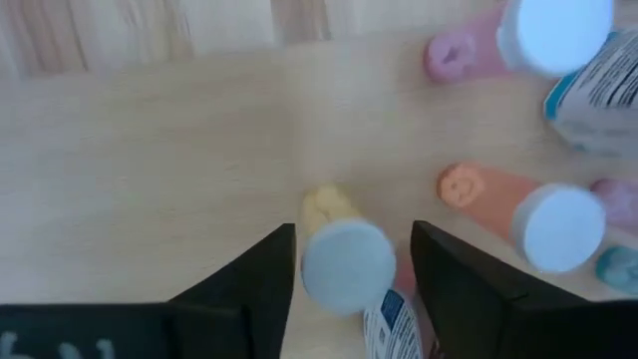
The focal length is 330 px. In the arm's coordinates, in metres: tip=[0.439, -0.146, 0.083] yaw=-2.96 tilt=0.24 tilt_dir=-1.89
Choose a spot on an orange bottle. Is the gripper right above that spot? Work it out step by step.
Orange bottle: at (518, 215)
Where the gripper would land: (355, 235)
Gap right in the picture ≈ 0.047 m
Gap up in the picture ≈ 0.010 m
Picture right, in the arm's axes = (cos(yaw), sin(yaw)) = (cos(-2.96), sin(-2.96)) = (-0.984, -0.181)
Picture up, in the arm's axes = (-sin(yaw), cos(yaw)) = (0.181, -0.984)
Move = gap right * picture right + gap up * picture up = 0.047 * (-0.984, -0.181) + 0.010 * (0.181, -0.984) = (-0.044, -0.018) m
Goal = tip + move = (0.439, -0.146) + (-0.044, -0.018) = (0.395, -0.164) m
Length of the move = sqrt((-0.044)^2 + (-0.018)^2) = 0.048 m
Lined up (within 0.02 m)? 0.048 >= 0.02, so no
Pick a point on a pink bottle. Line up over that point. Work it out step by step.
Pink bottle: at (518, 40)
Where the gripper would land: (355, 235)
Gap right in the picture ≈ 0.036 m
Gap up in the picture ≈ 0.057 m
Picture right, in the arm's axes = (cos(yaw), sin(yaw)) = (cos(-2.96), sin(-2.96)) = (-0.984, -0.181)
Picture up, in the arm's axes = (-sin(yaw), cos(yaw)) = (0.181, -0.984)
Move = gap right * picture right + gap up * picture up = 0.036 * (-0.984, -0.181) + 0.057 * (0.181, -0.984) = (-0.025, -0.063) m
Goal = tip + move = (0.439, -0.146) + (-0.025, -0.063) = (0.414, -0.209) m
Length of the move = sqrt((-0.025)^2 + (-0.063)^2) = 0.068 m
Already lined up (within 0.02 m)? 0.068 >= 0.02, so no
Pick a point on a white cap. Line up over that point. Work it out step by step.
White cap: at (343, 261)
Where the gripper would land: (355, 235)
Gap right in the picture ≈ -0.008 m
Gap up in the picture ≈ -0.001 m
Picture right, in the arm's axes = (cos(yaw), sin(yaw)) = (cos(-2.96), sin(-2.96)) = (-0.984, -0.181)
Picture up, in the arm's axes = (-sin(yaw), cos(yaw)) = (0.181, -0.984)
Move = gap right * picture right + gap up * picture up = -0.008 * (-0.984, -0.181) + (-0.001) * (0.181, -0.984) = (0.008, 0.002) m
Goal = tip + move = (0.439, -0.146) + (0.008, 0.002) = (0.447, -0.144) m
Length of the move = sqrt(0.008^2 + 0.002^2) = 0.008 m
Already lined up (within 0.02 m)? 0.008 < 0.02, so yes
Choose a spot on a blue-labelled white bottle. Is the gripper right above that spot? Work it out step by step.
Blue-labelled white bottle: at (598, 90)
Where the gripper would land: (355, 235)
Gap right in the picture ≈ 0.097 m
Gap up in the picture ≈ 0.051 m
Picture right, in the arm's axes = (cos(yaw), sin(yaw)) = (cos(-2.96), sin(-2.96)) = (-0.984, -0.181)
Picture up, in the arm's axes = (-sin(yaw), cos(yaw)) = (0.181, -0.984)
Move = gap right * picture right + gap up * picture up = 0.097 * (-0.984, -0.181) + 0.051 * (0.181, -0.984) = (-0.086, -0.068) m
Goal = tip + move = (0.439, -0.146) + (-0.086, -0.068) = (0.353, -0.214) m
Length of the move = sqrt((-0.086)^2 + (-0.068)^2) = 0.110 m
Lined up (within 0.02 m)? 0.110 >= 0.02, so no
